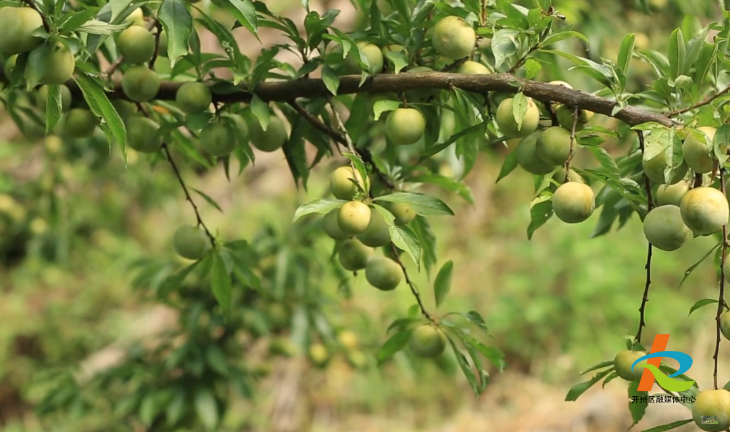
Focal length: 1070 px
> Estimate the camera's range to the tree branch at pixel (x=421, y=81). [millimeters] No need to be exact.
980
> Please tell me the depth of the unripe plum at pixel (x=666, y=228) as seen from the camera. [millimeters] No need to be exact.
885
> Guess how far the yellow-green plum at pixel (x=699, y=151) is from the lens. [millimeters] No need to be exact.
851
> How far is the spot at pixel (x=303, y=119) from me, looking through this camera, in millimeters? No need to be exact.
1116
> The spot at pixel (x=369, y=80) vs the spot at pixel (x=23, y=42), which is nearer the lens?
spot at pixel (x=23, y=42)
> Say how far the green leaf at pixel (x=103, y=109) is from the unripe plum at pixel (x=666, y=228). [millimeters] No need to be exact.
482
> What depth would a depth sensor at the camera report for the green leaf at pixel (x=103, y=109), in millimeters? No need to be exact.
910
